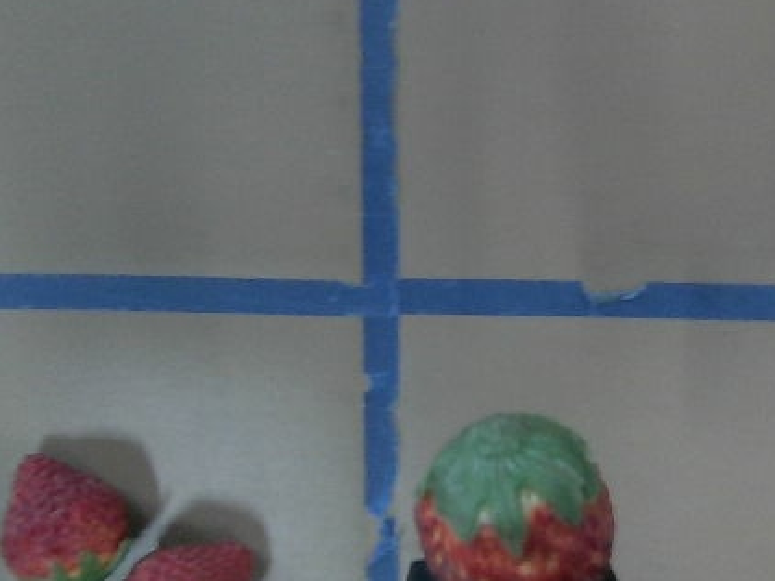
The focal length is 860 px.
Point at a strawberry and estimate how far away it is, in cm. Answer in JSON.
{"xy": [513, 517], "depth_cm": 12.5}
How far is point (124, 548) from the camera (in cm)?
23.3
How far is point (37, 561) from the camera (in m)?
0.22
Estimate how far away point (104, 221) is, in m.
0.23
